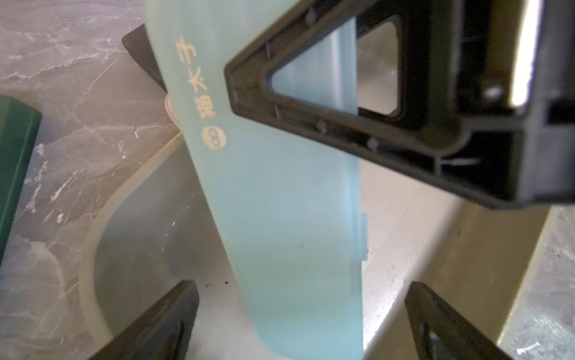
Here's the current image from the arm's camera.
Q1. the depth at the blue case @ (281,217)?
A1. 103 millimetres

Q2. the depth at the spot at pixel (383,289)?
A2. 207 millimetres

Q3. the depth at the spot at pixel (311,226)?
A3. 101 millimetres

Q4. the depth at the spot at pixel (517,281)?
A4. 159 millimetres

Q5. the depth at the spot at pixel (461,307)?
A5. 182 millimetres

